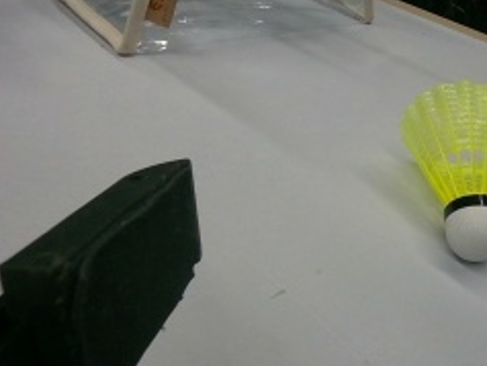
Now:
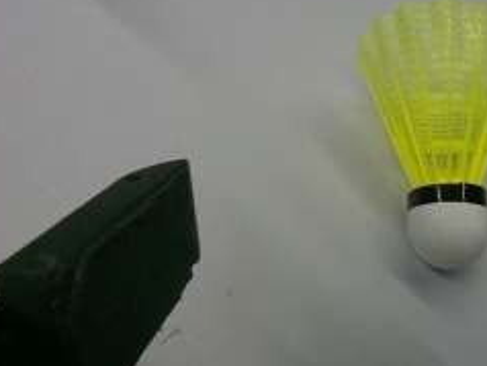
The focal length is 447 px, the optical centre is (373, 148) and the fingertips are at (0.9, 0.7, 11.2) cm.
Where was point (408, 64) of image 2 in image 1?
[442, 121]
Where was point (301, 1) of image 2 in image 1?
[347, 101]
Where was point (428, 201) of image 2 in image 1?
[459, 207]
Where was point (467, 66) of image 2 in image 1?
[482, 121]
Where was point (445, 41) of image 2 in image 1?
[466, 107]
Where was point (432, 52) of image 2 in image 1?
[458, 113]
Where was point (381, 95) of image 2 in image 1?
[422, 145]
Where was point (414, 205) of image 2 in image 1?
[449, 214]
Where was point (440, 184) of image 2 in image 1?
[468, 195]
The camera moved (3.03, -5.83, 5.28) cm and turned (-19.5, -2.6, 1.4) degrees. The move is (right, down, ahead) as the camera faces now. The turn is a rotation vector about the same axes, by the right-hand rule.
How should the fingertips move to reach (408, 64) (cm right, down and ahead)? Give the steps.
Match in image 1: (442, 121)
Lens distortion: small
Corrected for the turn = (442, 121) rotated by (19.5, 2.6, -1.4) degrees = (467, -45)
Parallax in y = -45 - 64 = -109 px
Pixels from centre = -45 - 148 = -193 px
Depth = (focal length · move down - pixels from centre · move ahead) / parallax = (447 · (-5.83) - (-193) · 5.28) / (-109) = (-2606.01 - (-1019.04)) / (-109) = -1586.97 / (-109) = 14.6 cm
Right of the camera = (x - centre x) · depth / focal length = (408 - 373) · 14.6 / 447 = 1.1 cm
Down from the camera = (y - centre y) · depth / focal length = (64 - 148) · 14.6 / 447 = -2.7 cm
From the fingertips = (right, down, depth) - fingertips = (1.1, -2.7, 14.6) - (0.9, 0.7, 11.2) = (0.2, -3.4, 3.4) cm
Is that point where the fingertips would close? no
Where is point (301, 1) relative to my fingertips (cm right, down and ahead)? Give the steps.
Match in image 1: (347, 101)
Lens distortion: small
Corrected for the turn = (347, 101) rotated by (19.5, 2.6, -1.4) degrees = (363, -65)
Parallax in y = -65 - 1 = -66 px
Pixels from centre = -65 - 148 = -213 px
Depth = (focal length · move down - pixels from centre · move ahead) / parallax = (447 · (-5.83) - (-213) · 5.28) / (-66) = (-2606.01 - (-1124.64)) / (-66) = -1481.37 / (-66) = 22.4 cm
Right of the camera = (x - centre x) · depth / focal length = (301 - 373) · 22.4 / 447 = -3.6 cm
Down from the camera = (y - centre y) · depth / focal length = (1 - 148) · 22.4 / 447 = -7.4 cm
From the fingertips = (right, down, depth) - fingertips = (-3.6, -7.4, 22.4) - (0.9, 0.7, 11.2) = (-4.5, -8.1, 11.2) cm
Is that point where the fingertips would close? no
